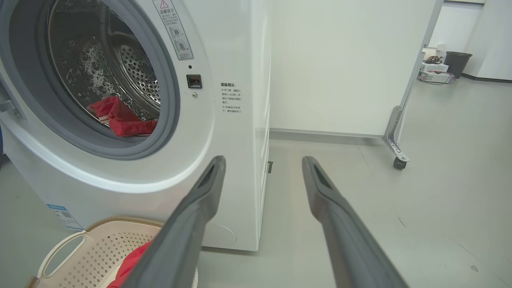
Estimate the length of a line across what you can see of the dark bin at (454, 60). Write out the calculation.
Real size ~ 28.0 cm
Edges: (446, 56), (465, 67)
Size in pixels = sqrt((465 - 446)**2 + (67 - 56)**2) = 22 px
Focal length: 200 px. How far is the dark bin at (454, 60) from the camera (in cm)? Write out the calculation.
Distance = focal length * real size / size in pixels = 200 * 28.0 / 22 = 254.5 cm
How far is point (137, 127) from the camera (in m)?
0.453
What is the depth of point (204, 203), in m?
0.081
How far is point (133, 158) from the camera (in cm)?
39.8
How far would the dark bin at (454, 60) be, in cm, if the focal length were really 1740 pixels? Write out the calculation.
Distance = focal length * real size / size in pixels = 1740 * 28.0 / 22 = 2214.5 cm
